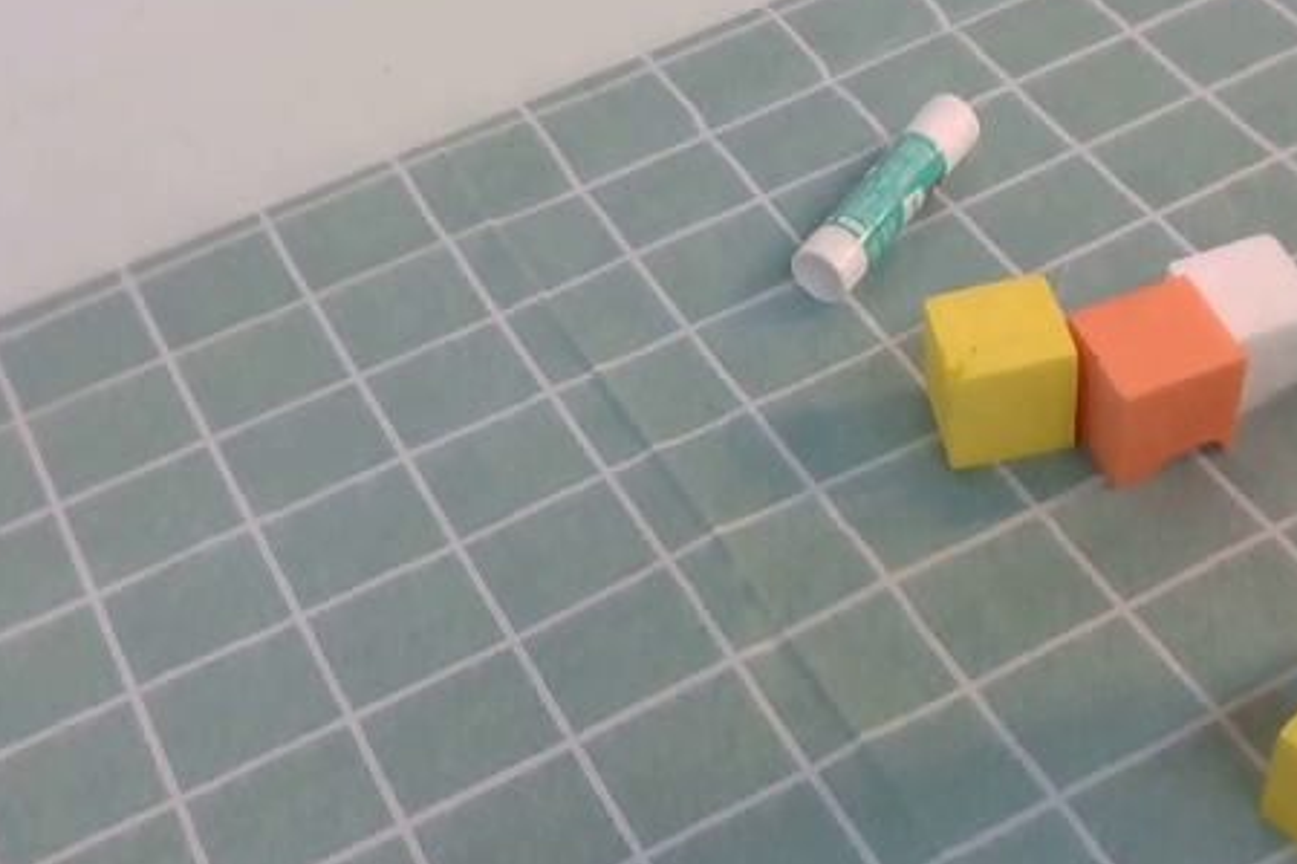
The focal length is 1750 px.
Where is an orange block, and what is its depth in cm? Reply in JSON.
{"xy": [1162, 368], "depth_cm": 45.6}
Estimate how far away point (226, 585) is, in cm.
49.1
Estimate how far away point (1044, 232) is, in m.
0.543
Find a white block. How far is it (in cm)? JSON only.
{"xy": [1252, 281], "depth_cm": 48.1}
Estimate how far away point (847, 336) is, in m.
0.524
